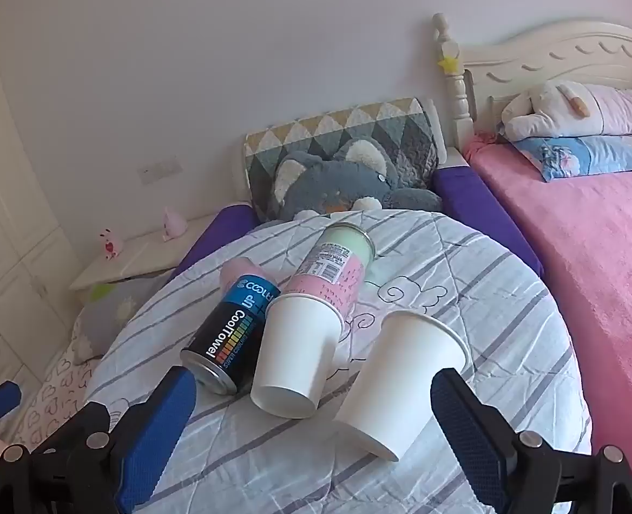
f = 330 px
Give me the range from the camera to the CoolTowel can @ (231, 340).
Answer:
28.3 centimetres
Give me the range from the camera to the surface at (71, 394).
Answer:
97.3 centimetres
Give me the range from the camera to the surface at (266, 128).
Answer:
123.7 centimetres
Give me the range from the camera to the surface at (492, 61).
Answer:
94.9 centimetres
